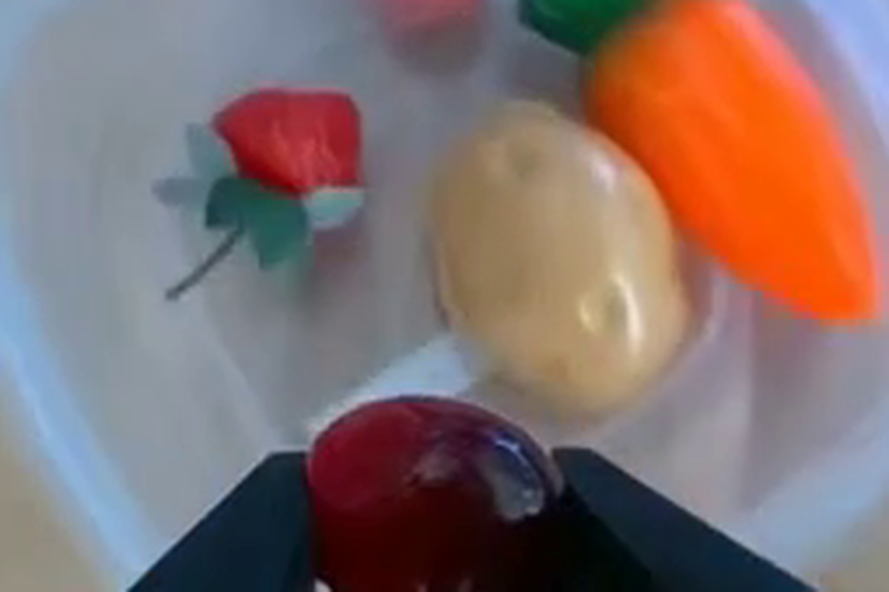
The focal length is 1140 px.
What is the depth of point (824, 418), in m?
0.22
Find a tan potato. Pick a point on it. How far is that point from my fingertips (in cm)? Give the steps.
Where the fingertips would meet: pixel (447, 503), depth ≈ 10.9 cm
Tan potato: pixel (554, 250), depth ≈ 19.5 cm
Ahead = object depth - fingertip depth = 19.5 - 10.9 = 8.6 cm
Right of the fingertips ≈ 2.7 cm
Down from the fingertips ≈ -2.8 cm
Straight-line distance = sqrt(ahead^2 + right^2 + down^2) = sqrt(8.6^2 + 2.7^2 + (-2.8)^2) = 9.4 cm
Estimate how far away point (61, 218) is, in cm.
24.1
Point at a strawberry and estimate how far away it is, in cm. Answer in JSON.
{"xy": [288, 148], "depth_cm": 22.0}
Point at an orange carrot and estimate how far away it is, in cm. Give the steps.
Pixel: (733, 148)
Edges: (654, 180), (799, 59)
Size in pixels = sqrt((799 - 654)^2 + (180 - 59)^2) = 189 px
Actual size ≈ 3.2 cm
Distance = focal length * actual size / size in pixels = 1140 * 3.2 / 189 = 19.3 cm
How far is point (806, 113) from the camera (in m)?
0.20
